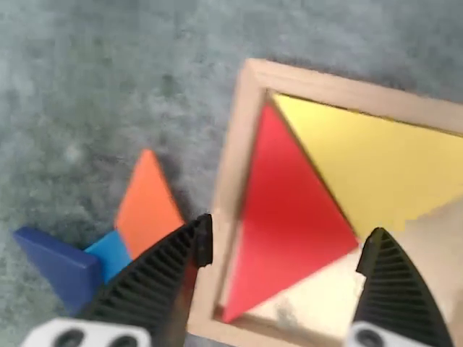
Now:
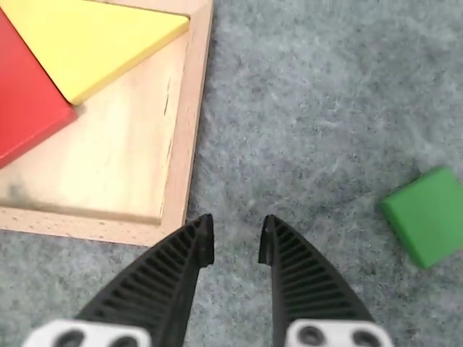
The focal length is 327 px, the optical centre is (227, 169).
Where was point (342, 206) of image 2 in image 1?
out of view
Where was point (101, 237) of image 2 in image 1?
out of view
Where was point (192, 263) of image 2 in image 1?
on the gripper
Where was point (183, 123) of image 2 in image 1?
out of view
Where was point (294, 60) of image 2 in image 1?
out of view
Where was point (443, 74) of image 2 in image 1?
out of view
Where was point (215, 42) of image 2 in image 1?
out of view
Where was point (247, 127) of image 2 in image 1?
out of view
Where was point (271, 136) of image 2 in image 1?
out of view
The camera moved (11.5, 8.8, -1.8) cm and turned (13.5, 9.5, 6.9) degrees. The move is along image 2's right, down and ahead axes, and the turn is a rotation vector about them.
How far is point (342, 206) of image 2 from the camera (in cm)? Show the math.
Match in image 1: out of view, so can't triangulate
Estimated depth: about 16.5 cm
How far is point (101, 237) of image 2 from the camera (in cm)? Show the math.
Match in image 1: out of view, so can't triangulate
Estimated depth: about 15.2 cm
